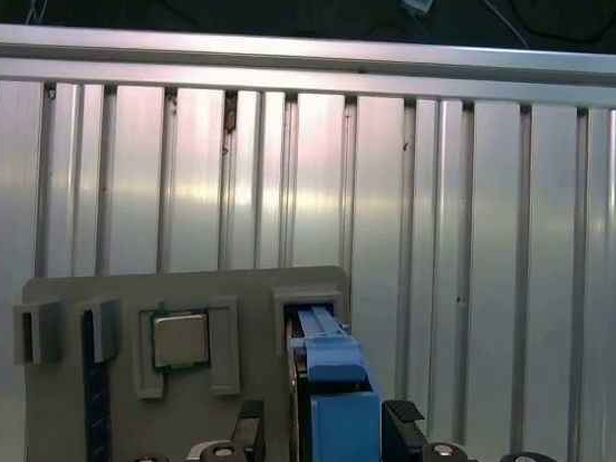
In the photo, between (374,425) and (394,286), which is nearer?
(374,425)

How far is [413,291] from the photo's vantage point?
29.5 cm

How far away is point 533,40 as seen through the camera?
1.20 m

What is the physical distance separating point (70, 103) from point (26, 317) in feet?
0.46

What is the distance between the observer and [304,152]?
295 mm

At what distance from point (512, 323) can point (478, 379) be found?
45 mm

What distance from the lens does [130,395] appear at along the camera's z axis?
0.27 meters

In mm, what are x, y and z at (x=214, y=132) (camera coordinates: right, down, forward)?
(-62, -65, 293)

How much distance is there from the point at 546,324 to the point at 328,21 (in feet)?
3.48

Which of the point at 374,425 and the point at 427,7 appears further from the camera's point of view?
the point at 427,7

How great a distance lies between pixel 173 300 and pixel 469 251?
0.647ft

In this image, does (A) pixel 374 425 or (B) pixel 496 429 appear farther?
(B) pixel 496 429

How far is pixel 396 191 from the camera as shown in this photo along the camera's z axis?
0.978 feet

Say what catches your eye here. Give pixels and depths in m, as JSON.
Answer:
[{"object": "disk", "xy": [337, 420], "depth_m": 0.129}, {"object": "small square silver processor chip", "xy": [179, 342], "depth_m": 0.267}]

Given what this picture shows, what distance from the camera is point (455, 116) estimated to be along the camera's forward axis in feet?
0.99

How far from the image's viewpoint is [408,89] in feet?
0.99

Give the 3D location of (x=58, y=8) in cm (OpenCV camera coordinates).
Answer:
(-64.3, -57.4, 113.3)

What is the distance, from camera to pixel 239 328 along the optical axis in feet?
0.91
